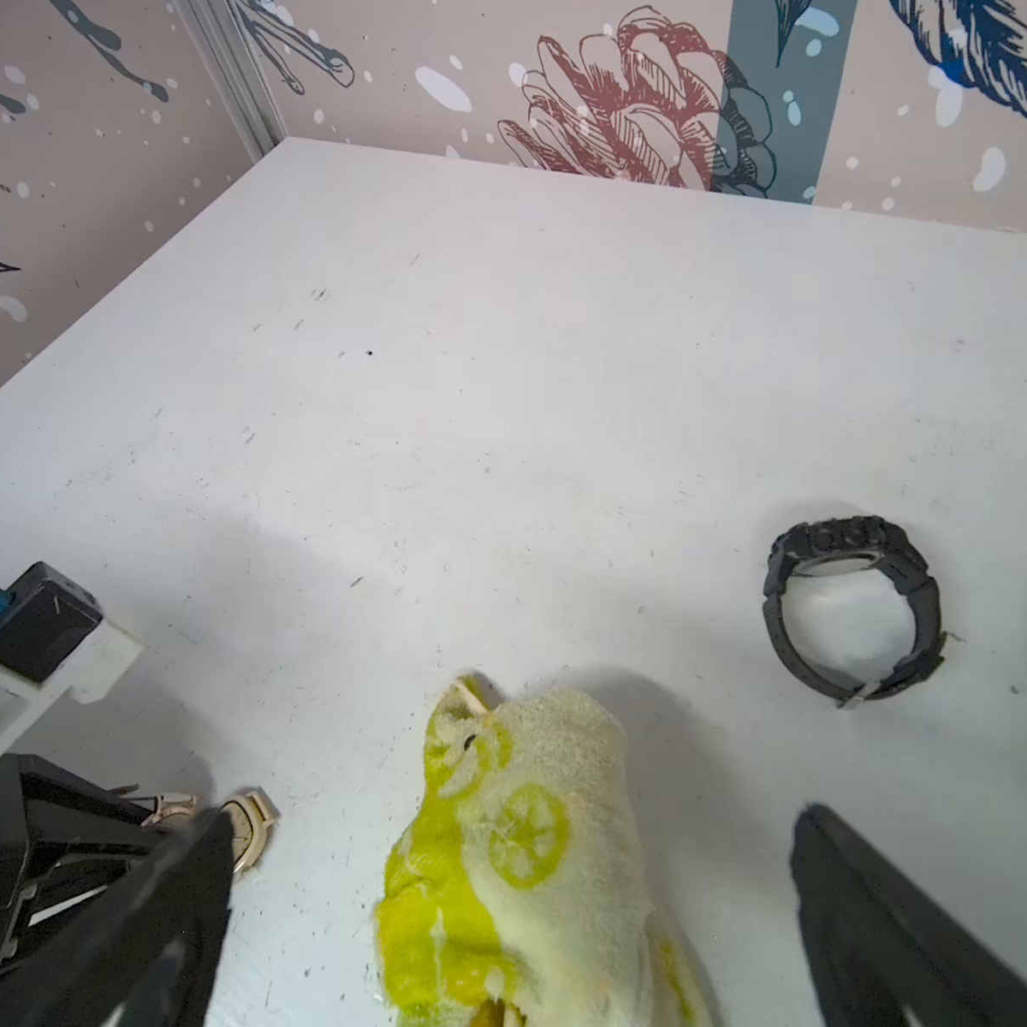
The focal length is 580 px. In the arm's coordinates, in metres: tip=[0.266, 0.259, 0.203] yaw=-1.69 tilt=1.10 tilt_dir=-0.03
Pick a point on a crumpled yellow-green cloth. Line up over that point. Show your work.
Crumpled yellow-green cloth: pixel (524, 845)
Spot straight below the gripper: (578, 893)
Error right in the picture ≈ -0.018 m
Error up in the picture ≈ 0.013 m
Picture right, in the arm's axes = (cos(yaw), sin(yaw)) = (cos(-1.69), sin(-1.69)) = (-0.119, -0.993)
Picture up, in the arm's axes = (-sin(yaw), cos(yaw)) = (0.993, -0.119)
Move = error right · picture right + error up · picture up = -0.018 · (-0.119, -0.993) + 0.013 · (0.993, -0.119) = (0.015, 0.016) m
Target = tip + move = (0.266, 0.259) + (0.015, 0.016) = (0.281, 0.275) m
Distance to move = √(0.015² + 0.016²) = 0.022 m
Lined up already (within 0.02 m)? 0.022 ≥ 0.02, so no
